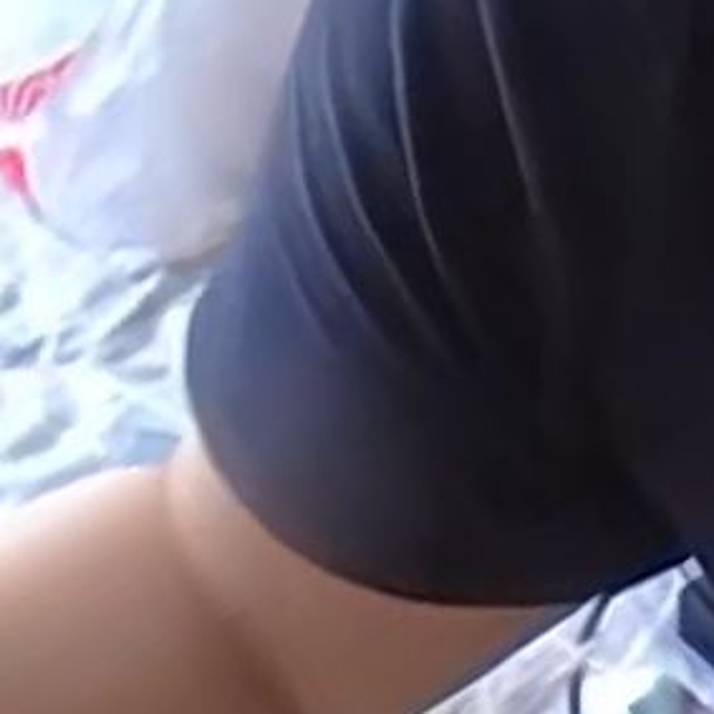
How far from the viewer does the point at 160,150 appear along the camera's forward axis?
106.1 cm

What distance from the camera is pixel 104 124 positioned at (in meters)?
1.046

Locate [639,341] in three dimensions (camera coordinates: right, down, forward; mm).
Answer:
(43, -2, 260)

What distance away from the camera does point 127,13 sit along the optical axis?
106.8 centimetres

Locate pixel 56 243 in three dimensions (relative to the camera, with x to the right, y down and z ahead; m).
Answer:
(-0.186, -0.069, 1.074)

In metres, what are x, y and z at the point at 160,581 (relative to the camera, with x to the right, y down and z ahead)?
(-0.048, 0.055, 0.414)

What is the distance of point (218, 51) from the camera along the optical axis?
3.469 ft

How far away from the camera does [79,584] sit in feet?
1.319

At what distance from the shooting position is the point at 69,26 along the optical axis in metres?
1.093

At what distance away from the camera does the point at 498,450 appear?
0.317 meters

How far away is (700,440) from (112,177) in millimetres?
830

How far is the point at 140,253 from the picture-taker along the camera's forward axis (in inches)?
41.97

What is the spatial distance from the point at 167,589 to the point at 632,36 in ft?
0.712

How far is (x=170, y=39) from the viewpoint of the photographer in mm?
1039
